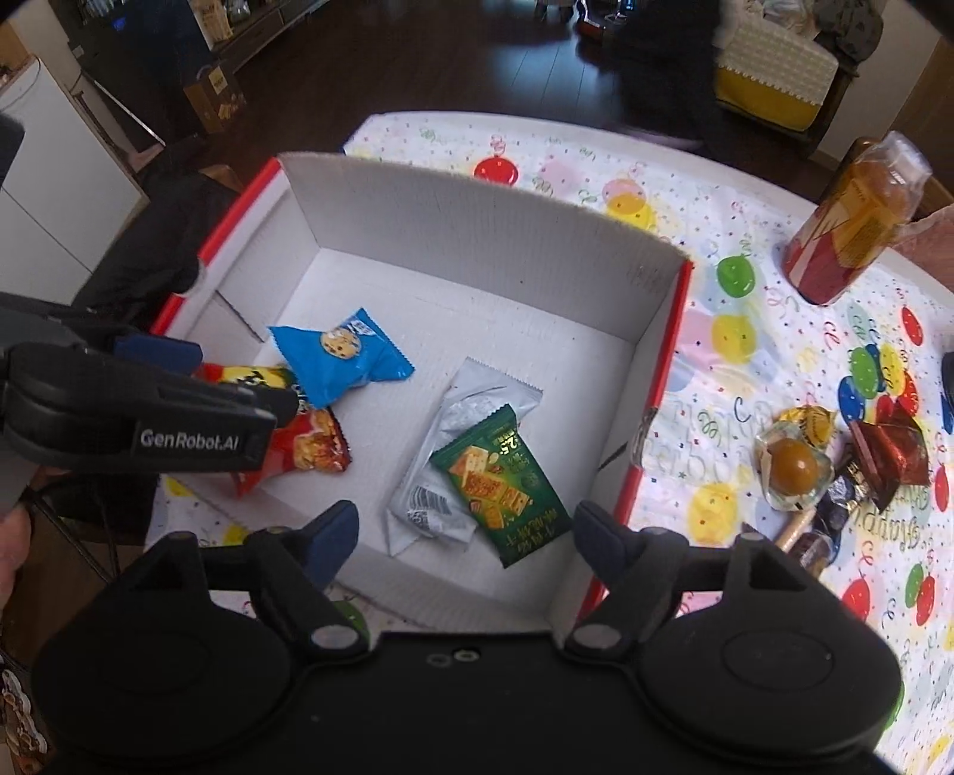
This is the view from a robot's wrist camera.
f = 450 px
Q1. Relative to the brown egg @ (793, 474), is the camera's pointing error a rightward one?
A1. no

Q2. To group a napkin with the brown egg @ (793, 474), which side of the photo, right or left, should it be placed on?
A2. right

